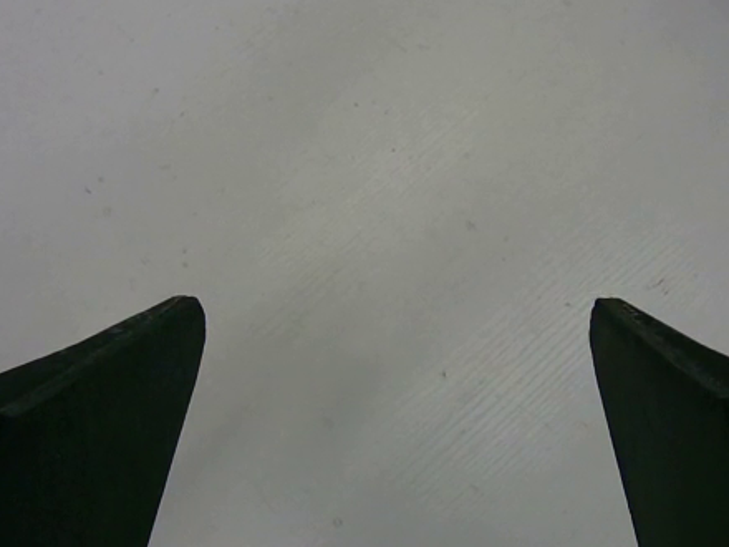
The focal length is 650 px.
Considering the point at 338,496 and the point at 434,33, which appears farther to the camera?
the point at 434,33

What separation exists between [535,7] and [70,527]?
0.346 meters

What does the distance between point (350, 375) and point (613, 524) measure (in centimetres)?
15.5

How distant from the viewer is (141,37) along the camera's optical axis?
33.3cm

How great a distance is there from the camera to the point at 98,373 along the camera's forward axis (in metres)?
0.108

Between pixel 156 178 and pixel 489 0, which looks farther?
pixel 489 0

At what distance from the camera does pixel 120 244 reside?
0.321 metres

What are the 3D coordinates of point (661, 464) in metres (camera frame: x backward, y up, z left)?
(-0.106, -0.032, -0.050)

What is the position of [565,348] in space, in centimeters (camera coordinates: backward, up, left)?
(-33.3, -3.9, -10.5)

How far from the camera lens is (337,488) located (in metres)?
0.316

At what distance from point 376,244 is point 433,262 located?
1.20 inches

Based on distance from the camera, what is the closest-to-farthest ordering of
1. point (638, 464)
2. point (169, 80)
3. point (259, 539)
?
point (638, 464) → point (259, 539) → point (169, 80)

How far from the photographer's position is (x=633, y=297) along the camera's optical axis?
339 millimetres

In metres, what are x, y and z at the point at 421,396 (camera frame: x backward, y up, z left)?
(-0.324, -0.061, -0.029)

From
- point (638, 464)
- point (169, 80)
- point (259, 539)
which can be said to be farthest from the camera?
point (169, 80)

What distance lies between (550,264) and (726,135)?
0.136 m

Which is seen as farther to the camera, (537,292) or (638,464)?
(537,292)

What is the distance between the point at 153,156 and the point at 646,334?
273mm

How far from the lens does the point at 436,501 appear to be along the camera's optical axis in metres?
0.319

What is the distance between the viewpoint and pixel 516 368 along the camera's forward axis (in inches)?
12.98

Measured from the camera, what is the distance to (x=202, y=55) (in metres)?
0.335

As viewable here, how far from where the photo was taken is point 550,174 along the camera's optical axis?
1.126ft

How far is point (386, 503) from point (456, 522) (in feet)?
0.118
